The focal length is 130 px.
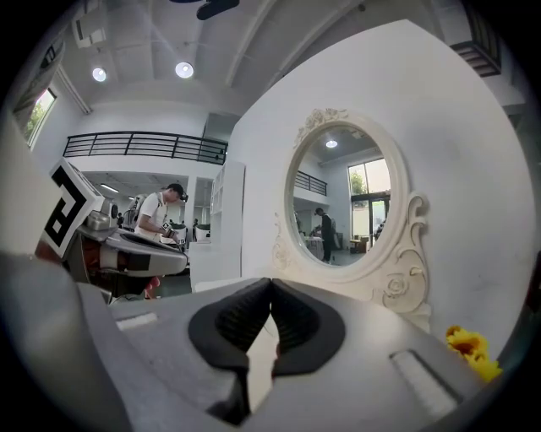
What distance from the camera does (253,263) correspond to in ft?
3.81

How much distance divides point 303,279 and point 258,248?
61.0cm

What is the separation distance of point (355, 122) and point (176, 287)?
298.5 centimetres

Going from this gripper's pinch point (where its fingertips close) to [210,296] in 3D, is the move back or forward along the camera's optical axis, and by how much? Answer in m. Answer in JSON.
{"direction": "back", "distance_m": 0.042}

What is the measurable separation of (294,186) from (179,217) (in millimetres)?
3763

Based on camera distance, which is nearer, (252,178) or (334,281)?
(334,281)

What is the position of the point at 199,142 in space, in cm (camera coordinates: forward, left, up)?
(307.2, 209.7, 215.7)

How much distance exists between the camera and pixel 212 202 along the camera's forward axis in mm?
1982

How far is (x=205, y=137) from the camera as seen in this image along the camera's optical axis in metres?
3.33

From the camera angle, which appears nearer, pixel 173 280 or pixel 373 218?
pixel 373 218

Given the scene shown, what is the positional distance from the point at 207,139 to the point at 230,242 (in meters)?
3.38

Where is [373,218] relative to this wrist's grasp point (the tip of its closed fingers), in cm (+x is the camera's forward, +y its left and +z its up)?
(21.8, -30.7, 4.7)

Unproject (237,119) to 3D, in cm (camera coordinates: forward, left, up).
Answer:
(356.0, 115.9, 325.3)

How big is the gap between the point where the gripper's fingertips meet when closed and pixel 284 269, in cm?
56.2

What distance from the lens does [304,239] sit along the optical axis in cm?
57.2

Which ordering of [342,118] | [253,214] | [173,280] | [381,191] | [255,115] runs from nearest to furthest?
1. [381,191]
2. [342,118]
3. [253,214]
4. [255,115]
5. [173,280]

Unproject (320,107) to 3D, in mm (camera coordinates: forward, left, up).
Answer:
(460, -221, 505)

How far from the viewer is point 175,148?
8.907 ft

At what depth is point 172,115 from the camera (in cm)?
257.6

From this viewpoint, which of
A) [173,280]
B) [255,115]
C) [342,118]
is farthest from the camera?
[173,280]

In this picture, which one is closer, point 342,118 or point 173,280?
point 342,118

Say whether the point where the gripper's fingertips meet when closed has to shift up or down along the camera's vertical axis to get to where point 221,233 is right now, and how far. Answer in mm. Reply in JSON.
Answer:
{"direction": "down", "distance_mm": 133}

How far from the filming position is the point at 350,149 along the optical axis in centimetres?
38.8

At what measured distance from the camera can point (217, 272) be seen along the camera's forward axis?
4.381 feet

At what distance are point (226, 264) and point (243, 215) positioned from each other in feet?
2.01

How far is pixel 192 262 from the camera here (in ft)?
3.92

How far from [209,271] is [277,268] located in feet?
3.38
